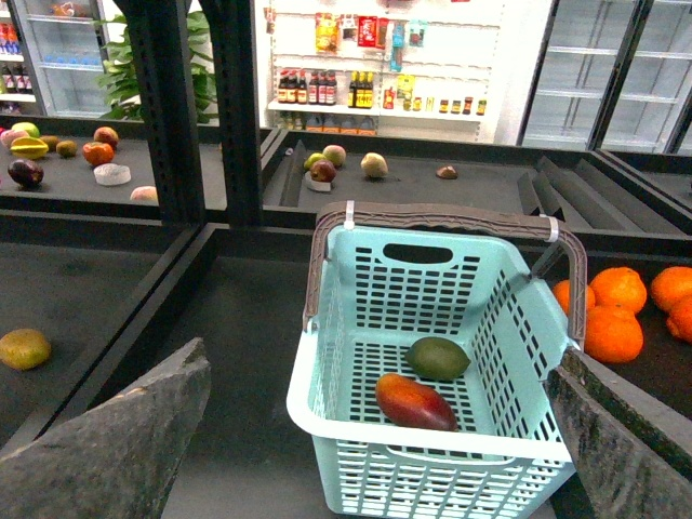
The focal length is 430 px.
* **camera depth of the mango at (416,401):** 0.52 m
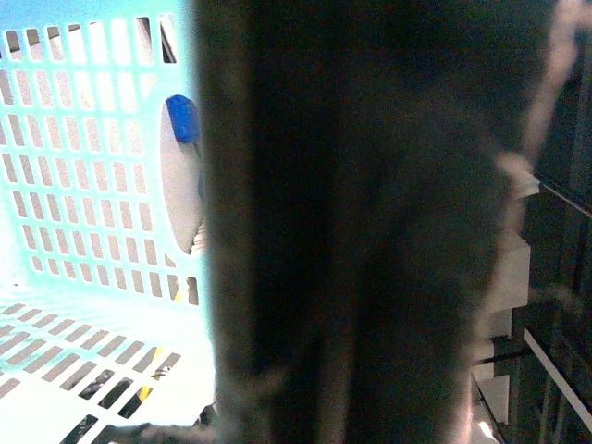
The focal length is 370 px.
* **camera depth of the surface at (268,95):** 0.11 m
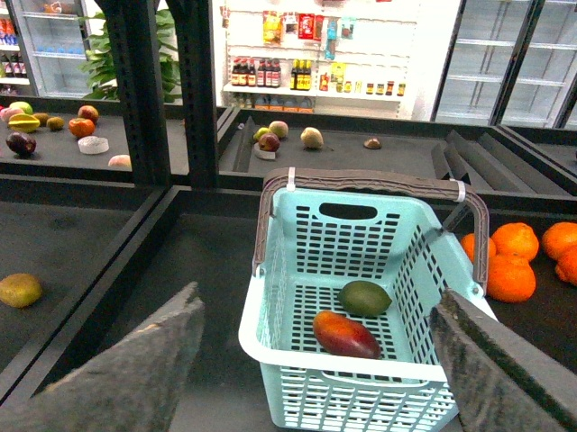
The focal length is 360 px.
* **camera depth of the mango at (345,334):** 0.53 m
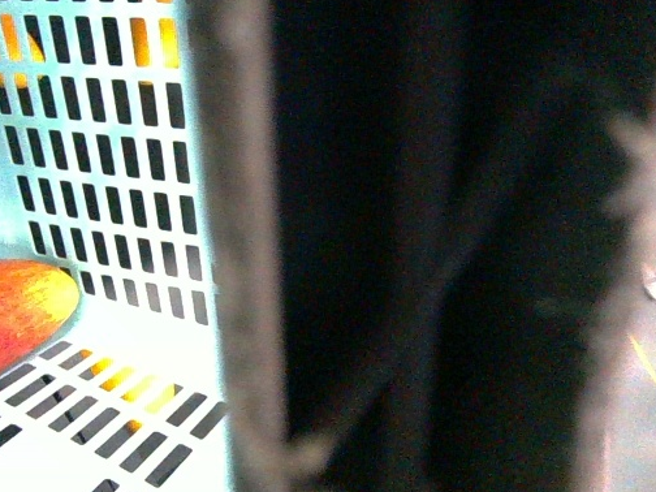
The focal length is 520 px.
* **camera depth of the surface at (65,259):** 0.31 m
